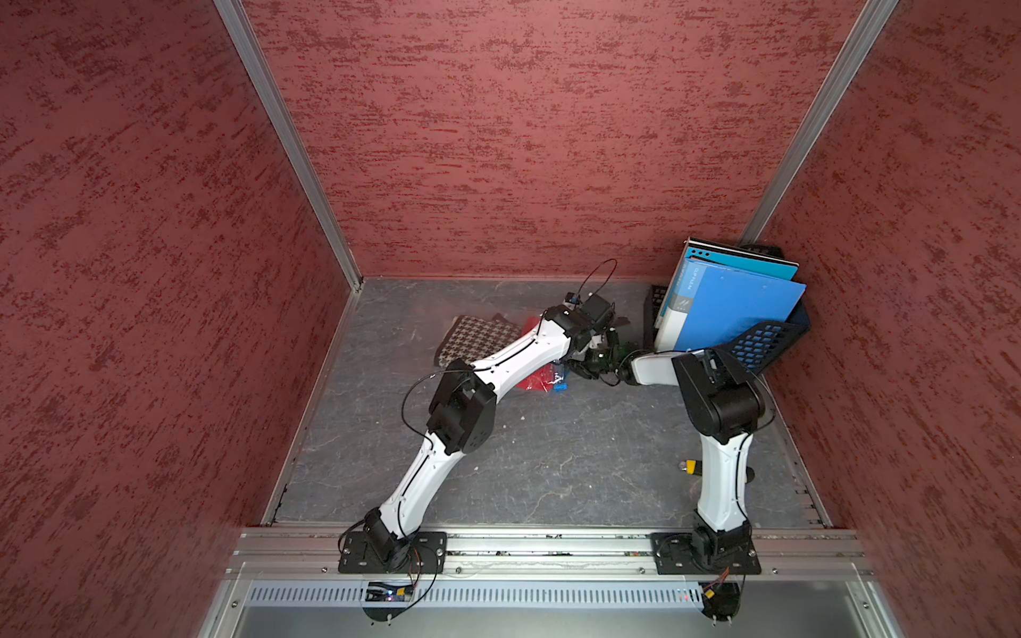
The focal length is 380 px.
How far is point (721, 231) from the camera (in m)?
1.12
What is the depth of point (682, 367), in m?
0.59
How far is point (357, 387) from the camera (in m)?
0.99
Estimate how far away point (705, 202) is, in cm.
104.4
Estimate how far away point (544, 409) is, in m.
0.96
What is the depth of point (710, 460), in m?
0.62
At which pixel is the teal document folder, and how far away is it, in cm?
(695, 251), 87.6 cm
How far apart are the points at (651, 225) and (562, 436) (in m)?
0.63
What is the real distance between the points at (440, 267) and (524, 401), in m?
0.53
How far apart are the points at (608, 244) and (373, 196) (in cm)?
67.6
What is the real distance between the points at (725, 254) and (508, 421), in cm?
63.6
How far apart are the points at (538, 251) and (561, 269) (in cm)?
11.0
